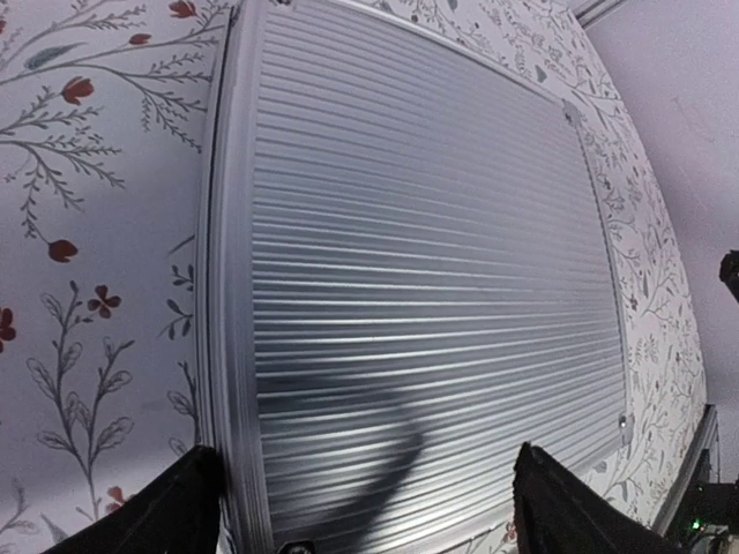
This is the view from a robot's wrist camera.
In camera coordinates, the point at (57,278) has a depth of 115 millimetres.
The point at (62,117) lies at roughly 124 millimetres from the camera.
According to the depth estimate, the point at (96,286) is 123 millimetres from the camera.
